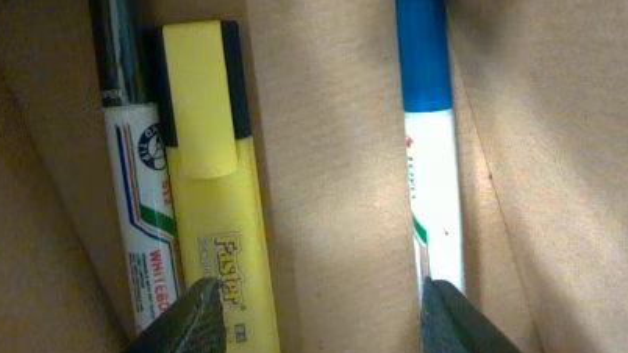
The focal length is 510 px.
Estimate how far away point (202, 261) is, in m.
0.15
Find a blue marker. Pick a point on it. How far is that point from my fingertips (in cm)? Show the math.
Where the fingertips would meet: at (324, 303), depth ≈ 9.5 cm
Blue marker: at (421, 16), depth ≈ 14.5 cm
Ahead = object depth - fingertip depth = 14.5 - 9.5 = 5.0 cm
Right of the fingertips ≈ 2.8 cm
Down from the fingertips ≈ -6.4 cm
Straight-line distance = √(ahead² + right² + down²) = √(5.0² + 2.8² + (-6.4)²) = 8.6 cm
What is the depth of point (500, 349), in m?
0.07
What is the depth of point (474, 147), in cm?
16.5
